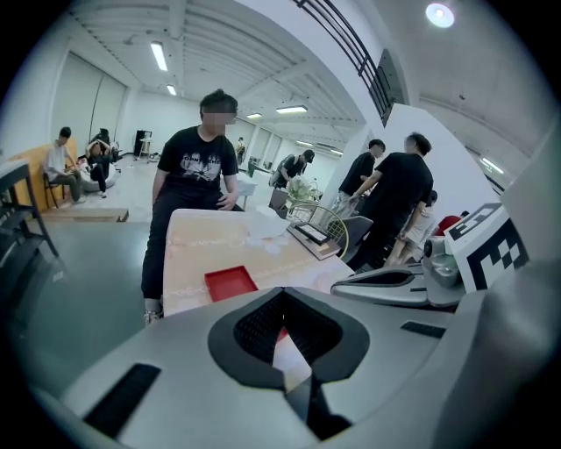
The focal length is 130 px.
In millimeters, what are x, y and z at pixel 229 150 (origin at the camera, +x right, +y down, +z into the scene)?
(-362, -507, 814)

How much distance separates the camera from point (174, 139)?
0.58 meters

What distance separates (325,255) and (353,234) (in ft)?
2.35

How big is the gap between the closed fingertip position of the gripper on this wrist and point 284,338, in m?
0.20

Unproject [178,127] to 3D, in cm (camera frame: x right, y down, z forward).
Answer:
(-353.2, -328.7, 324.1)

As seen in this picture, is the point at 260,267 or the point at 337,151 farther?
the point at 337,151

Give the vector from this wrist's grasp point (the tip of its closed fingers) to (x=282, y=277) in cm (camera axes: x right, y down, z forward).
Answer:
(-0.5, 10.1, 25.1)

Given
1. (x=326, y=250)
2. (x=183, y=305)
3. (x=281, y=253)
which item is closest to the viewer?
(x=183, y=305)

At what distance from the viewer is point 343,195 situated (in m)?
1.72

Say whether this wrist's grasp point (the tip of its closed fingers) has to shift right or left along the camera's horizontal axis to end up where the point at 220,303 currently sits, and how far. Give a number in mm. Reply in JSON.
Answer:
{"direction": "left", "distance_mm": 49}

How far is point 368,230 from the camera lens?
41.84 inches

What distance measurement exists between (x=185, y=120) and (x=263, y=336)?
230.40 inches

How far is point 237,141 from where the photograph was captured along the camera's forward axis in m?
5.00

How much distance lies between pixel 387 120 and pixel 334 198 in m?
2.70

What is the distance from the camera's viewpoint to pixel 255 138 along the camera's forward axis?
5208mm

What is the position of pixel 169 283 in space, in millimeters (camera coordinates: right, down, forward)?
(-233, 126, 213)

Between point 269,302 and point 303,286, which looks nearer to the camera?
point 269,302

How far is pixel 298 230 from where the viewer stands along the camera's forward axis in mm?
597

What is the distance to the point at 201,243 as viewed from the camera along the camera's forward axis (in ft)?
1.16

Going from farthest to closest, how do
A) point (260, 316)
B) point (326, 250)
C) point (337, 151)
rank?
point (337, 151) > point (326, 250) > point (260, 316)

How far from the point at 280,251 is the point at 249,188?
189.4cm

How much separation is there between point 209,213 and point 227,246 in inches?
8.11

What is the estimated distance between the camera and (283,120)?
4.13m

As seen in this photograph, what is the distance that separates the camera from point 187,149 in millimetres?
633

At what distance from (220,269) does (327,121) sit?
14.415ft

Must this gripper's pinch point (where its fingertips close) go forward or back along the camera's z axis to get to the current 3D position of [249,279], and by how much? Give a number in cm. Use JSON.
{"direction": "forward", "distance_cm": 19.5}
